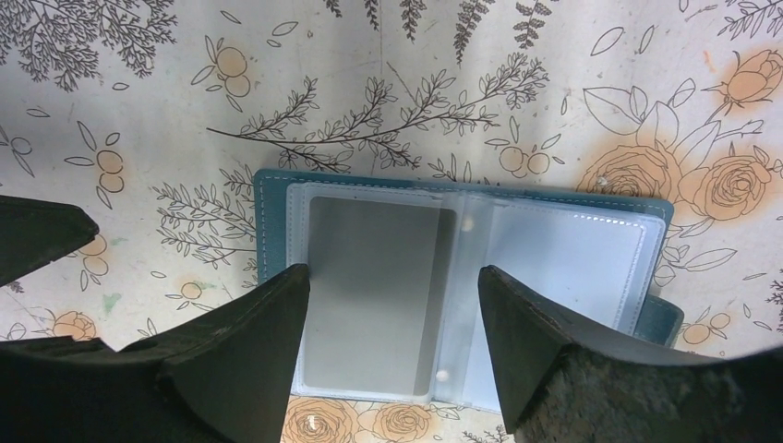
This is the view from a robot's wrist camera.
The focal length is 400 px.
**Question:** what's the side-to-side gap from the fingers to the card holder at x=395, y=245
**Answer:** right: 0.1 cm

